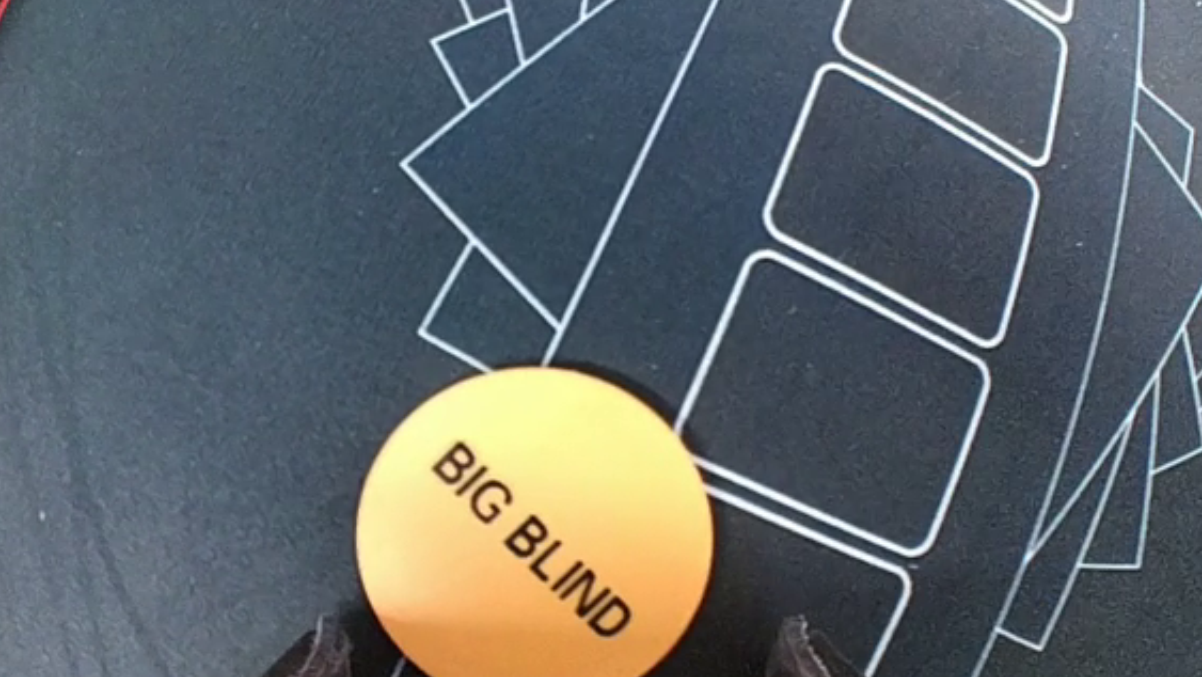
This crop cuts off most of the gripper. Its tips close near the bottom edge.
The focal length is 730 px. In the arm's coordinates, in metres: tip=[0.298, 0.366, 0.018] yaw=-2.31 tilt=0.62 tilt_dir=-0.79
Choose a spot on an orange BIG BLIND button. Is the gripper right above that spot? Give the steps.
Orange BIG BLIND button: pixel (532, 522)
Where the gripper would land: (562, 671)
Gap right in the image ≈ -0.004 m
Gap up in the image ≈ 0.022 m
Image right, in the arm's axes = (cos(yaw), sin(yaw)) = (cos(-2.31), sin(-2.31)) = (-0.674, -0.739)
Image up, in the arm's axes = (-sin(yaw), cos(yaw)) = (0.739, -0.674)
Move = gap right × image right + gap up × image up = -0.004 × (-0.674, -0.739) + 0.022 × (0.739, -0.674) = (0.019, -0.012) m
Goal = tip + move = (0.298, 0.366) + (0.019, -0.012) = (0.317, 0.354) m
Distance to move = √(0.019² + (-0.012)²) = 0.022 m
Lined up (within 0.02 m)? 0.022 ≥ 0.02, so no
